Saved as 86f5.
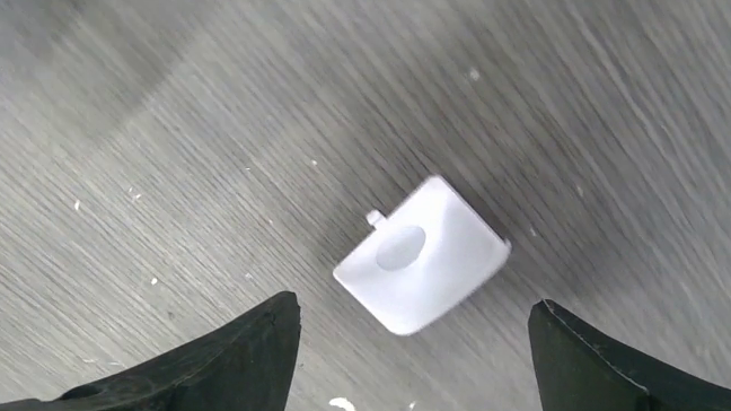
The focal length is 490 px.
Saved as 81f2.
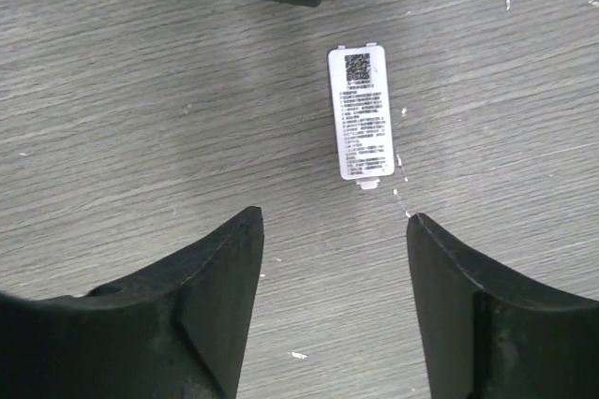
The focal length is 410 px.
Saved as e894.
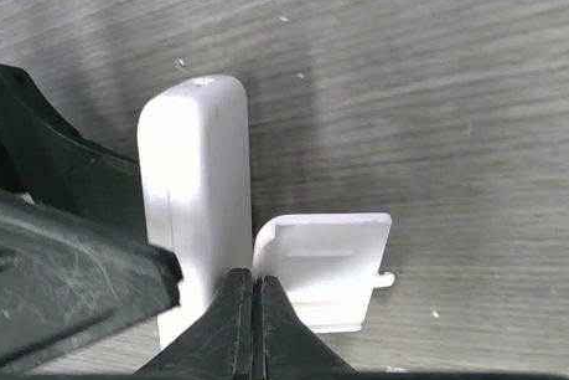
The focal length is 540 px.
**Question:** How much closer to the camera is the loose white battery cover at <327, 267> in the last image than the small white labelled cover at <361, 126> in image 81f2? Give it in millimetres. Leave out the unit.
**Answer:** 39

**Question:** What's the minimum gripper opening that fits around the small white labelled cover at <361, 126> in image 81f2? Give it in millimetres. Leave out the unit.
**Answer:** 25

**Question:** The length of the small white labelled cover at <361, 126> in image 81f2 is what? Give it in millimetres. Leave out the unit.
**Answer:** 58

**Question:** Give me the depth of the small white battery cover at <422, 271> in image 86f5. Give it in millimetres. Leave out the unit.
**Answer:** 156

